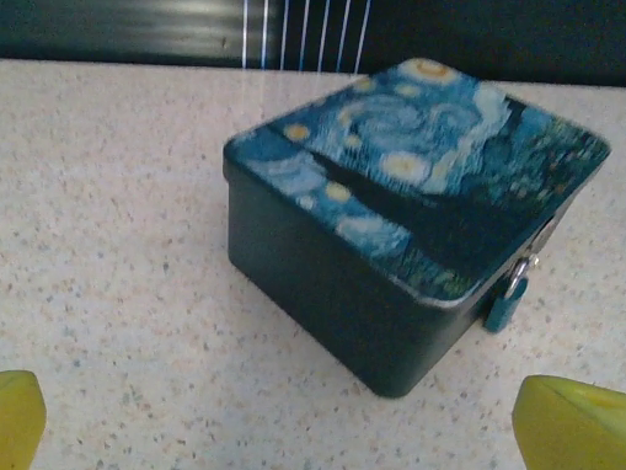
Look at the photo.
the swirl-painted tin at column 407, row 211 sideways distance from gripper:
Right: 2.1 inches
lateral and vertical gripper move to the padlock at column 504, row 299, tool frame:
Right: 4.4 inches; down: 2.6 inches
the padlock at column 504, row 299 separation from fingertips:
7.1 inches
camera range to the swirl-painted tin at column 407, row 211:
7.9 inches
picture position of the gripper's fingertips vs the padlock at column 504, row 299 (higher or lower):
Lower
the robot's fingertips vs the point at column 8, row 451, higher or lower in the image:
Higher
